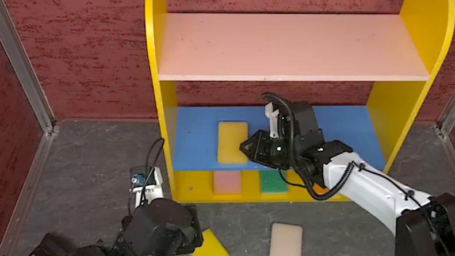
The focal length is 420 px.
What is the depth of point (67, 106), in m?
1.240
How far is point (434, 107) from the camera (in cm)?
123.6
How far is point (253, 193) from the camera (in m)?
1.056
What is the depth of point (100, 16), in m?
1.006
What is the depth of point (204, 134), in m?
1.005
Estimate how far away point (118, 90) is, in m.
1.180
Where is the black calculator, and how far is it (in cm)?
(45, 253), 93.9 cm
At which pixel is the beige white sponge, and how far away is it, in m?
(286, 246), 0.958 m
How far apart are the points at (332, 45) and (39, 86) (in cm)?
82.0
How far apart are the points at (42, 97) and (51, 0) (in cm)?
31.5
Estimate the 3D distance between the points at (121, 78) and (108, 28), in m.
0.159
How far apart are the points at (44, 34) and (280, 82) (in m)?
0.627
